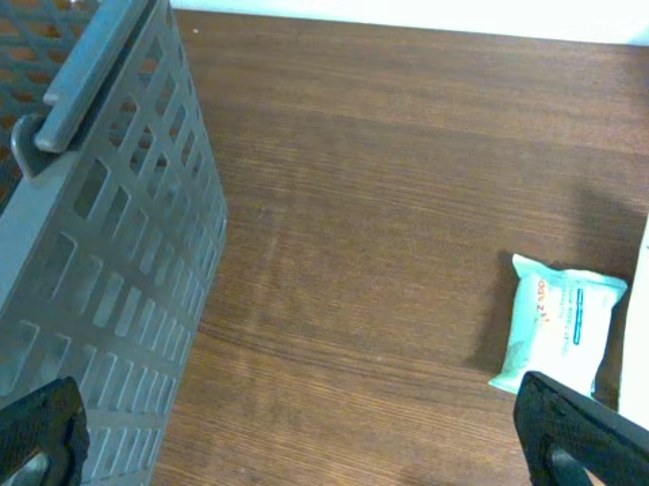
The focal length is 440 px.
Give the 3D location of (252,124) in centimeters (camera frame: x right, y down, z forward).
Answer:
(-8.2, -13.4, 49.5)

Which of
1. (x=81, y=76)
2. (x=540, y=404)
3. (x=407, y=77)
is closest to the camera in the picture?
(x=540, y=404)

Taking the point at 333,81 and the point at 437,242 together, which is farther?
the point at 333,81

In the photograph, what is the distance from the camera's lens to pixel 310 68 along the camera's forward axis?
0.523m

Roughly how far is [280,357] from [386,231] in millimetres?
154

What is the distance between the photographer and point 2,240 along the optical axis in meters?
0.122

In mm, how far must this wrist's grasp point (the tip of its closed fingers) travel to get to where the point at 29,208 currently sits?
99

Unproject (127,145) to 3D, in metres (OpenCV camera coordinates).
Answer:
(-0.089, -0.044, 0.193)

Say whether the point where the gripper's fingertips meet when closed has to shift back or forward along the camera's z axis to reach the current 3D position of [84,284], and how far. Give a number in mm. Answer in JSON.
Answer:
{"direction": "forward", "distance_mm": 81}

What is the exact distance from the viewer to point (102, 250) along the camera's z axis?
0.187 metres

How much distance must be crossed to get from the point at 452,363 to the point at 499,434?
6.2 centimetres

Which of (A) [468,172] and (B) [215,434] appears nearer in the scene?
(B) [215,434]

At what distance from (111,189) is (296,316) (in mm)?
237

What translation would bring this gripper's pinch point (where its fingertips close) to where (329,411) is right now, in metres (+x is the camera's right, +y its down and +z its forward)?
(0.009, 0.105, 0.266)

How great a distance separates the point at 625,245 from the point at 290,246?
30.4 cm

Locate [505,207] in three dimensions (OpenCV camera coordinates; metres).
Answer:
(0.172, -0.034, 0.428)

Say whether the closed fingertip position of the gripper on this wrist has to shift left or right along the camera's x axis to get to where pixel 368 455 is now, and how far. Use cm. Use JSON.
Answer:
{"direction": "right", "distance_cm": 4.0}

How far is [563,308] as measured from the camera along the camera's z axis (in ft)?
1.125

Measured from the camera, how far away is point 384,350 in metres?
0.379

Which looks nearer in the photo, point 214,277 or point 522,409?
point 522,409

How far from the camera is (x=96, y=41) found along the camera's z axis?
144mm

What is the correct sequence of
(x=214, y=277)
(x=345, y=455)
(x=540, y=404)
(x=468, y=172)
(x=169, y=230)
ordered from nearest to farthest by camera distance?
(x=540, y=404)
(x=169, y=230)
(x=345, y=455)
(x=214, y=277)
(x=468, y=172)

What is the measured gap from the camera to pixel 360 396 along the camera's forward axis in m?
0.364

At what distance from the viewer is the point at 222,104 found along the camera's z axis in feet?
1.676

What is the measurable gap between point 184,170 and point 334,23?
37.4cm

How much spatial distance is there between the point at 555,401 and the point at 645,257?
0.337 meters

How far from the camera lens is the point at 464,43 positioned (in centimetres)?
52.0
